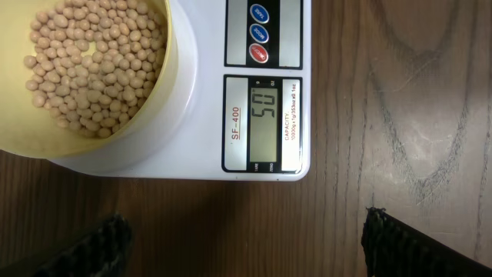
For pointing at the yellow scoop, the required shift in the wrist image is up.
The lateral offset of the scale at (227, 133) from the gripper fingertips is 1.3 centimetres to the left.
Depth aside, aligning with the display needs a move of 1.2 centimetres to the right and 0.7 centimetres up.
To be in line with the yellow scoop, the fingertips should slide 10.9 centimetres to the left.
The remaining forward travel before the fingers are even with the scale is 8.7 centimetres.
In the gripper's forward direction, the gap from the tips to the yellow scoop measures 4.3 centimetres.
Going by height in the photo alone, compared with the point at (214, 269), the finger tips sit higher.
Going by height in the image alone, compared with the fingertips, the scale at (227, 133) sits higher.
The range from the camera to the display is 17.5 centimetres.
